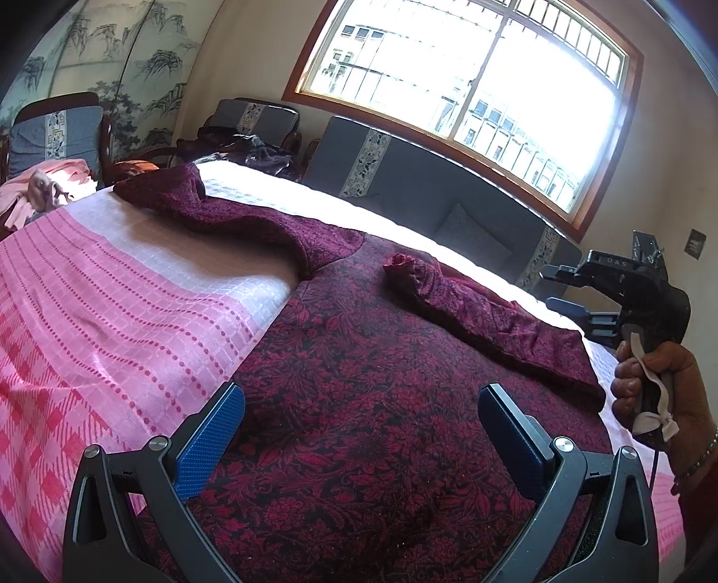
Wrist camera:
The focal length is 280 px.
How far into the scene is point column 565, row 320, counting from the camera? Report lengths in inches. 23.0
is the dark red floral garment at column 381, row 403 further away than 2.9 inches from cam Yep
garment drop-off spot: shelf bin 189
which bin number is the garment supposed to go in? bin 189
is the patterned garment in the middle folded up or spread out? mostly spread out
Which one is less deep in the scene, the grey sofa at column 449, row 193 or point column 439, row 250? point column 439, row 250
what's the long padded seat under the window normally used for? it's normally used for people to sit on.
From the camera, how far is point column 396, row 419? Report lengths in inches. 5.6
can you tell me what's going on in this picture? a dark red floral garment is laid out on a pink and white covered surface in a bright room, with gripper jaws in front and a hand holding another gripper device on the right.
